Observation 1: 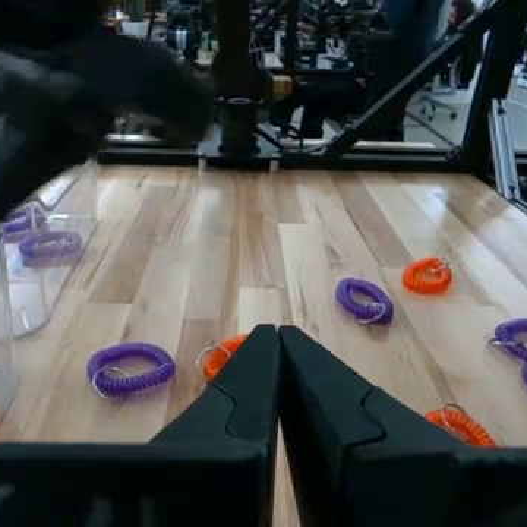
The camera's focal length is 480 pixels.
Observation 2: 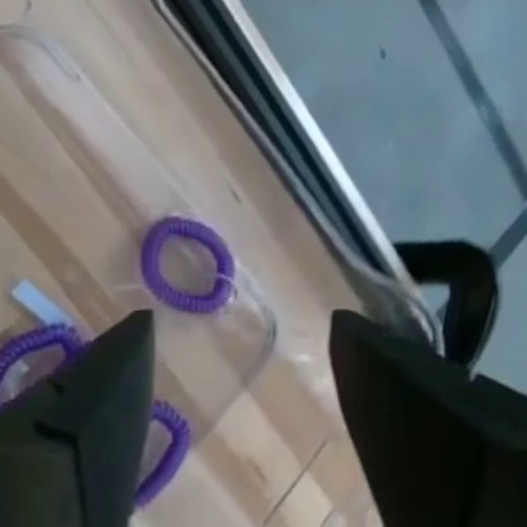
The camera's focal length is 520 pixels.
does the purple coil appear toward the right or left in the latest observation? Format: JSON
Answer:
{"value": "left"}
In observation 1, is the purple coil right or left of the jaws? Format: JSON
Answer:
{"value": "left"}
